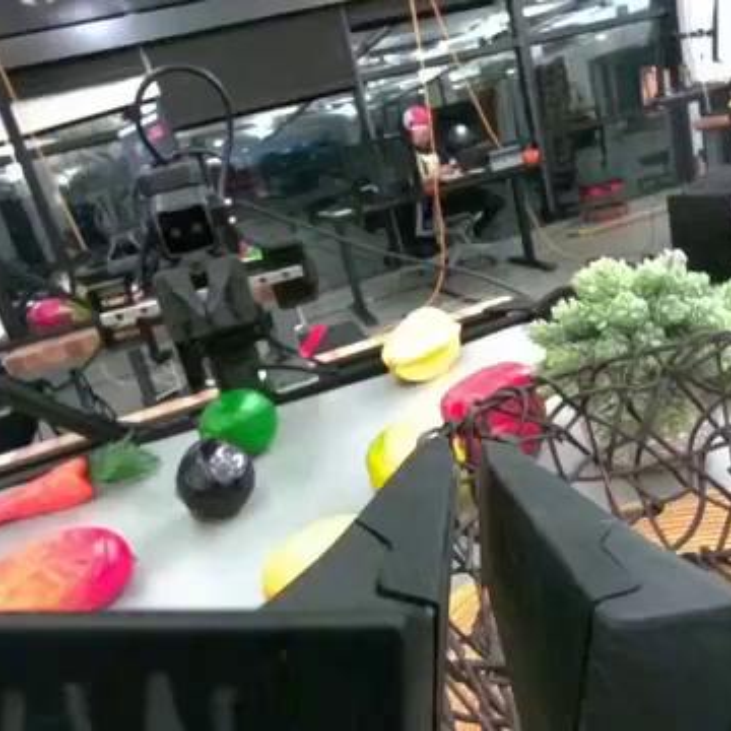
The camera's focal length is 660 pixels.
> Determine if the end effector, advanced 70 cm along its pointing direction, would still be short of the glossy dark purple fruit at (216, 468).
No
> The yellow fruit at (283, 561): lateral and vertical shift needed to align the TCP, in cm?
Left 8.1 cm, down 17.3 cm
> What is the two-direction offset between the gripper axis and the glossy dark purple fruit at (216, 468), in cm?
Left 16.5 cm, down 20.5 cm
